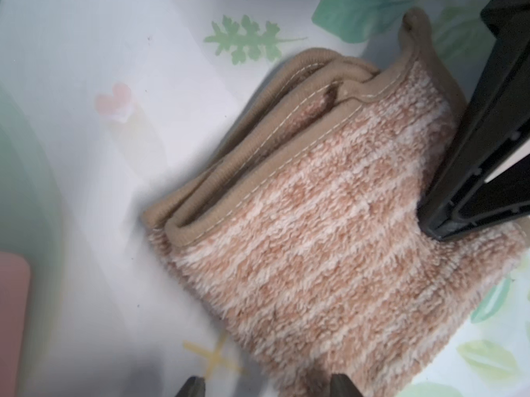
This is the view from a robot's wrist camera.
Projected onto the approach axis, the distance from the fingertips to the brown striped dishcloth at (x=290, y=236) comes to 0.032 meters.
To aim the arm at the brown striped dishcloth, jog it 0.008 meters right and 0.034 meters up.
